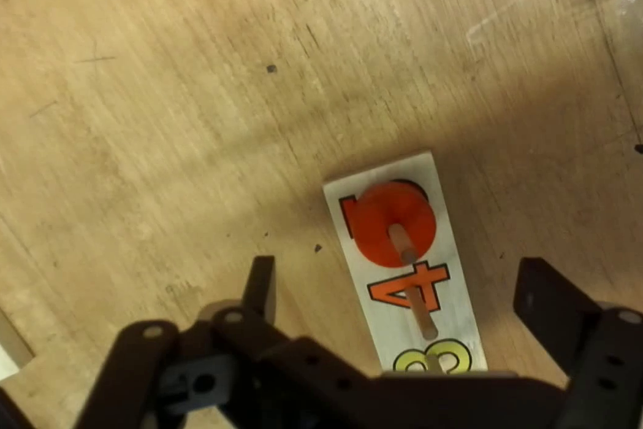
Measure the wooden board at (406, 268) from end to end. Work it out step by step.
Actual size ≈ 10.4 cm
Edges: (376, 167), (431, 353)
Size in the image = sqrt((431 - 376)^2 + (353 - 167)^2) = 194 px
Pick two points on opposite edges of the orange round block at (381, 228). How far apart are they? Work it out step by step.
Actual size ≈ 3.8 cm
Edges: (355, 242), (429, 205)
Size in the image = sqrt((429 - 355)^2 + (242 - 205)^2) = 83 px
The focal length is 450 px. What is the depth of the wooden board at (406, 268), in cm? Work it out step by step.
Distance from the camera = focal length * actual size / size in the image = 450 * 10.4 / 194 = 24.1 cm
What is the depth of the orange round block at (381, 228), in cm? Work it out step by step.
Distance from the camera = focal length * actual size / size in the image = 450 * 3.8 / 83 = 20.6 cm
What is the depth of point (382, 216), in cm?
20.9
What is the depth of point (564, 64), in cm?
20.5
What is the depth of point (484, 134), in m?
0.215
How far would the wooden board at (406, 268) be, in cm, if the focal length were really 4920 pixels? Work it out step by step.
Distance from the camera = focal length * actual size / size in the image = 4920 * 10.4 / 194 = 263.8 cm
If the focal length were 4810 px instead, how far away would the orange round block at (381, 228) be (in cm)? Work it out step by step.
Distance from the camera = focal length * actual size / size in the image = 4810 * 3.8 / 83 = 220.2 cm
